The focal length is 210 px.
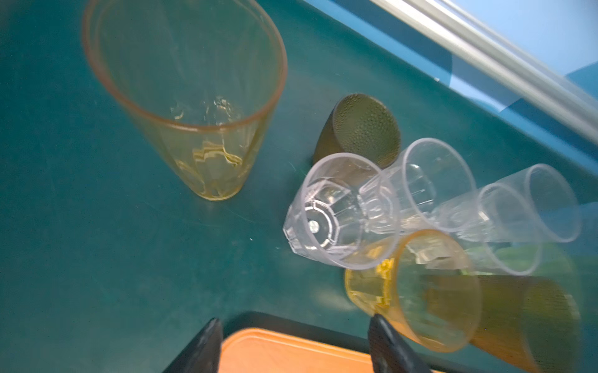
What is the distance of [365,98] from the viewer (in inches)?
7.96

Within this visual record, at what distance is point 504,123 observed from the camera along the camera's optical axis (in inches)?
15.58

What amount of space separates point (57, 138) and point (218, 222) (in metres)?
0.154

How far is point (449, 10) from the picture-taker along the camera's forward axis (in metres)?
0.260

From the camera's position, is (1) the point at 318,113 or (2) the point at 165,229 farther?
(1) the point at 318,113

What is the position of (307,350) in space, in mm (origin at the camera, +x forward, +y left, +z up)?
(201, -13, -130)

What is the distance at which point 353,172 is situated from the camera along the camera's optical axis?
0.184 metres

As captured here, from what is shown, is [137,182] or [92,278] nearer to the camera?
[92,278]

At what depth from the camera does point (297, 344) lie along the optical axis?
0.200m

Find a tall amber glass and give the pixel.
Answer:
(194,112)

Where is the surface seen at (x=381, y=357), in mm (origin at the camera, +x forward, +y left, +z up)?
(78, -33, -53)

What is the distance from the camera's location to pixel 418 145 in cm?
19.6

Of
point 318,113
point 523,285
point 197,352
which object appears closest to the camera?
point 197,352

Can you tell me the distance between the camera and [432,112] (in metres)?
0.344

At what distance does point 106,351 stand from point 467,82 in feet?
1.890

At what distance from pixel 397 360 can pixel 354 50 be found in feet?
1.246

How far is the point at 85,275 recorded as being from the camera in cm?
16.9

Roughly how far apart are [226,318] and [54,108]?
0.782 ft
